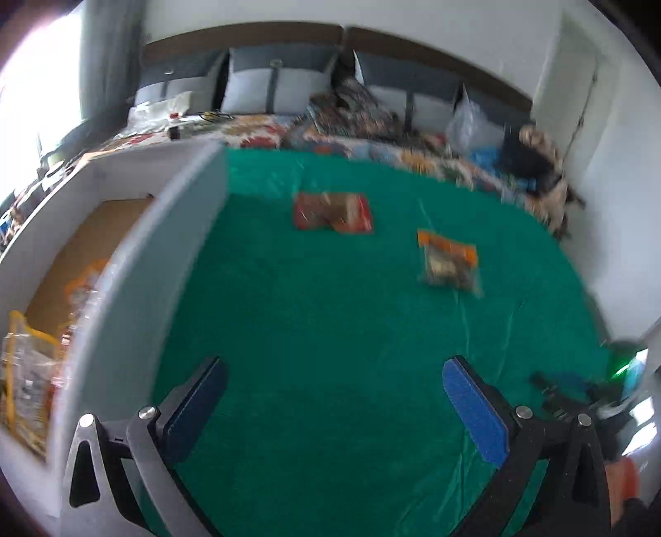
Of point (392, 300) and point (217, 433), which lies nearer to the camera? Pretty sure it's point (217, 433).
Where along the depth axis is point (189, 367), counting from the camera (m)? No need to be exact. I'd say 0.21 m.
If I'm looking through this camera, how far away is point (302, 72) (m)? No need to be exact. Estimated at 0.89 m.
